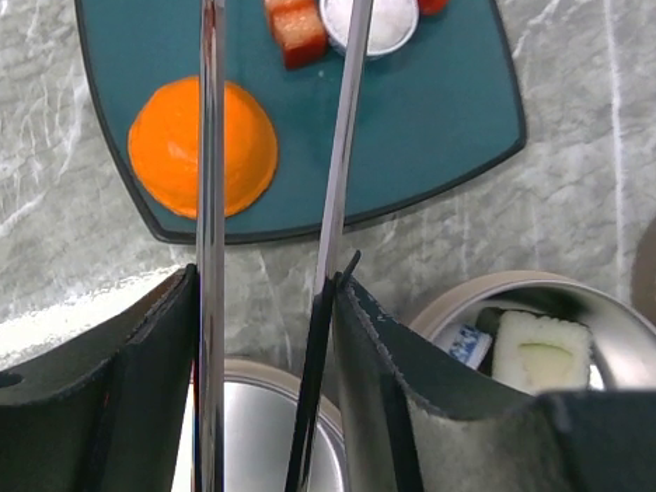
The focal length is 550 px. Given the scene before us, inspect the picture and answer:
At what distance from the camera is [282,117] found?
24.4 centimetres

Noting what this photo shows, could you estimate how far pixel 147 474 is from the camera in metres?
0.098

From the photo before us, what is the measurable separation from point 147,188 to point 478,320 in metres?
0.148

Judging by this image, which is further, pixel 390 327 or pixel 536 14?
pixel 536 14

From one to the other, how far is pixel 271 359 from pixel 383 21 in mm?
152

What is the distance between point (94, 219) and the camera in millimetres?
238

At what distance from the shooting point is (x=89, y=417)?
0.068m

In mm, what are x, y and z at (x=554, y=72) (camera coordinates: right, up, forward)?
(112, 86, 275)

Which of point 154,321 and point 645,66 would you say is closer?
point 154,321

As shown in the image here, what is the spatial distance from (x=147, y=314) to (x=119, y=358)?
23mm

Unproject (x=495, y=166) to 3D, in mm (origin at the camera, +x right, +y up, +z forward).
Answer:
(72, 35, 241)

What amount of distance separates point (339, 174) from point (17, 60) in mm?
189

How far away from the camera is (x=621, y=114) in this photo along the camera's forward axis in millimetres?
277

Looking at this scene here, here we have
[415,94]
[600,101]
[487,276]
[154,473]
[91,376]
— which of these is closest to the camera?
[91,376]

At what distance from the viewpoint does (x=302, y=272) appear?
248 millimetres

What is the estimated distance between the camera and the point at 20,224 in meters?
0.234

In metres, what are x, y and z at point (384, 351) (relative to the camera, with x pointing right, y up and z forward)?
(0.009, -0.017, 0.092)

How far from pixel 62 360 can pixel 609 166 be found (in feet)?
0.870

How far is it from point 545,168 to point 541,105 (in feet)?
0.104

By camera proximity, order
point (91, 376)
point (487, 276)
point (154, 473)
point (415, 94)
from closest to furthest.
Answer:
point (91, 376) < point (154, 473) < point (487, 276) < point (415, 94)

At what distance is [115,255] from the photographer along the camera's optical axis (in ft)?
0.780

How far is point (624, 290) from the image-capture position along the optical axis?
0.872ft
